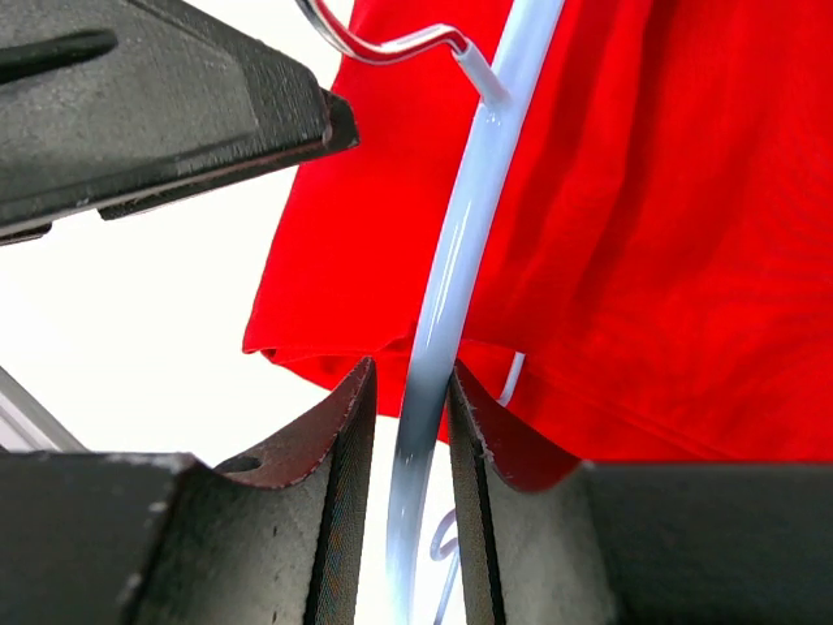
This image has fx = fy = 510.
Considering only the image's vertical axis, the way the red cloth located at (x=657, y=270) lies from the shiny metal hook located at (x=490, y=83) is down.
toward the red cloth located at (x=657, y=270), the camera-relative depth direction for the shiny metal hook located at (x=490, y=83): farther
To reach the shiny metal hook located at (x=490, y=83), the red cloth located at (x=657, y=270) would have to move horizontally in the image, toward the left.
